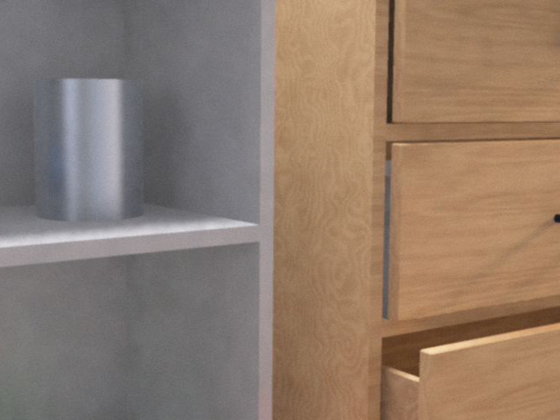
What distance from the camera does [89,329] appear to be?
864 mm

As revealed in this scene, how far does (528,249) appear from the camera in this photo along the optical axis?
2.610 ft

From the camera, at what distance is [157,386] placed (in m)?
0.85

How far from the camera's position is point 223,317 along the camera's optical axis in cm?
74.6

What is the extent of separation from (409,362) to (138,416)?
271 millimetres

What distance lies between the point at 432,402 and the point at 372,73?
0.25 metres

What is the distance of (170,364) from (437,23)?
37.4 centimetres

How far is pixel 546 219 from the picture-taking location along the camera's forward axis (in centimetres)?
80.5

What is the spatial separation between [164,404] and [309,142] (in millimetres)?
276

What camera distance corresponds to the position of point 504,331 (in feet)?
3.27

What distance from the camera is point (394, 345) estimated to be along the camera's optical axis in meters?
0.90

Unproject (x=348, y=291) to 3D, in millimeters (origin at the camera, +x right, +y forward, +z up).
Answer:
(55, 732, -64)

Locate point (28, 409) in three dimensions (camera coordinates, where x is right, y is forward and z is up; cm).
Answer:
(-22.9, 83.5, -18.2)

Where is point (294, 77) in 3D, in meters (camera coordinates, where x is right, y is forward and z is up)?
(0.012, 0.775, 0.112)

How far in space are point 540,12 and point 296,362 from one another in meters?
0.36

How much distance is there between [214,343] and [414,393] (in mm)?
168

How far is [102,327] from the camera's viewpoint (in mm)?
872

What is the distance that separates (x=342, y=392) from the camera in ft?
2.45
